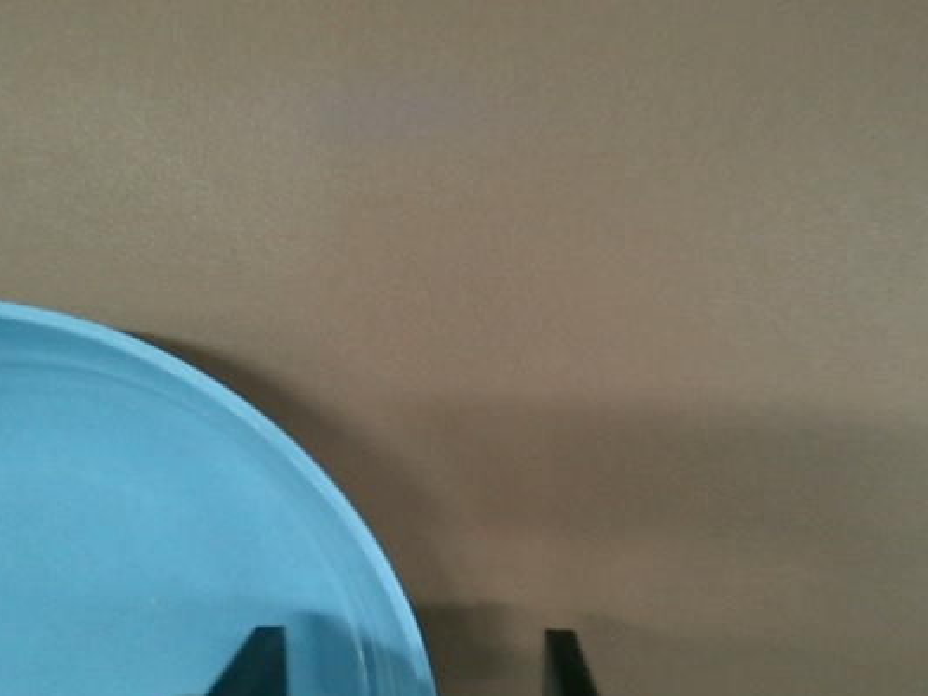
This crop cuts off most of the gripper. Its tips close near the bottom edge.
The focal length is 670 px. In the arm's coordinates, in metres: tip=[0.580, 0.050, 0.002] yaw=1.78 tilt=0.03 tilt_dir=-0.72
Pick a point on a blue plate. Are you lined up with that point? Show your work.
Blue plate: at (109, 518)
Where the gripper would land: (419, 662)
Offset right in the image ≈ -0.076 m
Offset up in the image ≈ 0.036 m
Image right, in the arm's axes = (cos(yaw), sin(yaw)) = (cos(1.78), sin(1.78)) = (-0.208, 0.978)
Image up, in the arm's axes = (-sin(yaw), cos(yaw)) = (-0.978, -0.208)
Move = offset right × image right + offset up × image up = -0.076 × (-0.208, 0.978) + 0.036 × (-0.978, -0.208) = (-0.019, -0.082) m
New position = tip + move = (0.580, 0.050) + (-0.019, -0.082) = (0.561, -0.032) m
Distance to move = √((-0.019)² + (-0.082)²) = 0.084 m
Lined up (within 0.02 m)? 0.084 ≥ 0.02, so no
